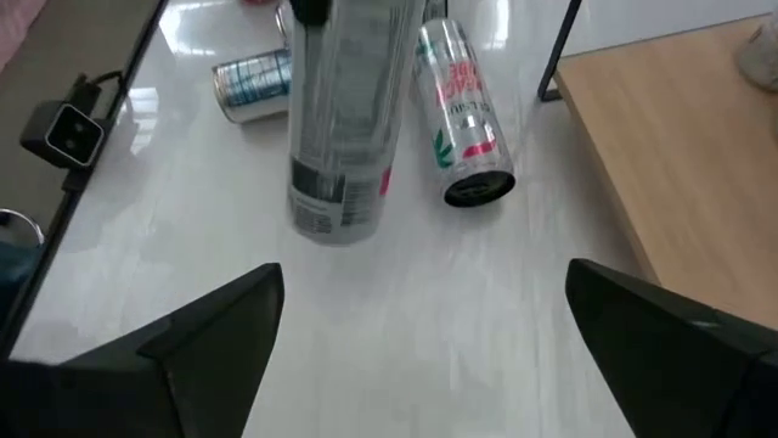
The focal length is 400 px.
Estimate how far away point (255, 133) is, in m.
0.377
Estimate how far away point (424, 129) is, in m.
0.361
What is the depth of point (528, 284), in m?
0.299
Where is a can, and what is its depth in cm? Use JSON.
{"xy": [474, 163], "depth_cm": 27.7}
